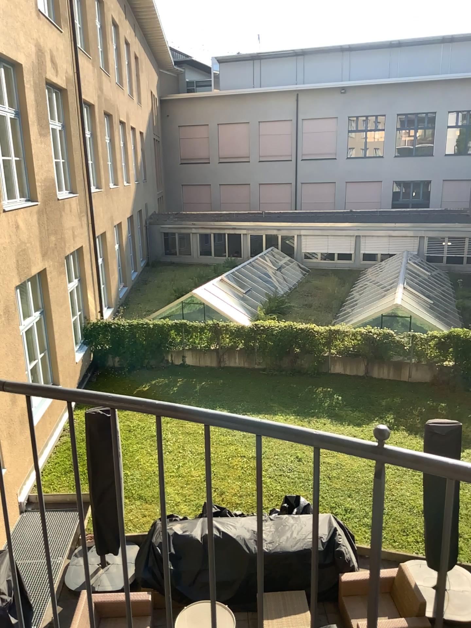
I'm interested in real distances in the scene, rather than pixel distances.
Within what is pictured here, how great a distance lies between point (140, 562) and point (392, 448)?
0.74 meters

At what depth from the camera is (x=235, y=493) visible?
48.0 inches

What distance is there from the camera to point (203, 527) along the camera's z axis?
1250mm

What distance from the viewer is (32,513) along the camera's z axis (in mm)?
1481

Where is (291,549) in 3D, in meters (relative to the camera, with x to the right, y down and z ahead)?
(0.12, 0.53, 1.16)

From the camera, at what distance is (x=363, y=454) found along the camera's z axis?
1.02m

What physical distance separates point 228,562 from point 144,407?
413mm

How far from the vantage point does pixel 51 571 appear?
4.72 feet

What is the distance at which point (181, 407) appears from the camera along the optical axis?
3.86 ft

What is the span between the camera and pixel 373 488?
102 centimetres

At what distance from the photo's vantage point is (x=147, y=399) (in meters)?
1.28

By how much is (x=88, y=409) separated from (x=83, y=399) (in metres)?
0.03

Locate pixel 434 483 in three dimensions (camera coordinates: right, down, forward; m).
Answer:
(0.36, 0.31, 0.94)

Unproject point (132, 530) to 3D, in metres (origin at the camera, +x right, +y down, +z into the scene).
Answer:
(-0.27, 0.56, 1.35)

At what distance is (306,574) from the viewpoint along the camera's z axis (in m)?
1.14

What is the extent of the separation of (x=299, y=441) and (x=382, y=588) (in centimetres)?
34
